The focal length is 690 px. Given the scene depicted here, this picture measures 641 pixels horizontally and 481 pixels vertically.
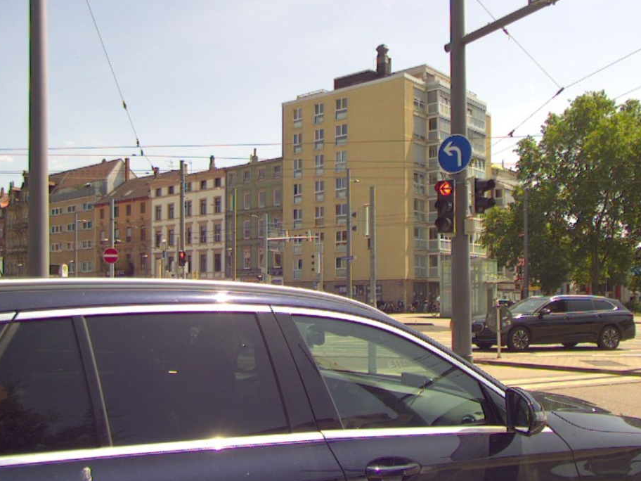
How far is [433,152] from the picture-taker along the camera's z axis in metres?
11.6

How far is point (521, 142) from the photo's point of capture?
241 feet

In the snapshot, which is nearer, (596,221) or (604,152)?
(604,152)

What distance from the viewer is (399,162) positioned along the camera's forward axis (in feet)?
230

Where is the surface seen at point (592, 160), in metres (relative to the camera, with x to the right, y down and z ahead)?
(23.59, -6.61, 64.41)

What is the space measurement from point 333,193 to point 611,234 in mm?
29604

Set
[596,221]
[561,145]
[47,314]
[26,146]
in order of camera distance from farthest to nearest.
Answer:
[561,145], [596,221], [26,146], [47,314]

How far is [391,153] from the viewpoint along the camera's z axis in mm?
70768

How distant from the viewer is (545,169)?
7237 cm

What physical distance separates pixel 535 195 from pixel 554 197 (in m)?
3.19

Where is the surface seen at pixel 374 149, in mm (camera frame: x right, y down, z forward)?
(5221, -8775, 72015)

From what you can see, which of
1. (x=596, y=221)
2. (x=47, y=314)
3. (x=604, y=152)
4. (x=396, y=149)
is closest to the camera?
(x=47, y=314)

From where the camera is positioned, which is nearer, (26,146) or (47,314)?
(47,314)

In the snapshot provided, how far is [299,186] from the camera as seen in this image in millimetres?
77427

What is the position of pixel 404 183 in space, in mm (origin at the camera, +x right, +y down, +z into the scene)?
(8071, -5397, 70539)

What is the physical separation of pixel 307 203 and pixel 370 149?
30.1 ft

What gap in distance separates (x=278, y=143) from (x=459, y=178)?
20.1 meters

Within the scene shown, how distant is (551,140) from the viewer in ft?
226

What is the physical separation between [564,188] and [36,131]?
2859 inches

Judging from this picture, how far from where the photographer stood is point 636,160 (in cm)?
6405

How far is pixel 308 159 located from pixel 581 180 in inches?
1073

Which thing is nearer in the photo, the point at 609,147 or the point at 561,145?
the point at 609,147

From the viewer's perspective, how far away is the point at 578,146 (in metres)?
65.2
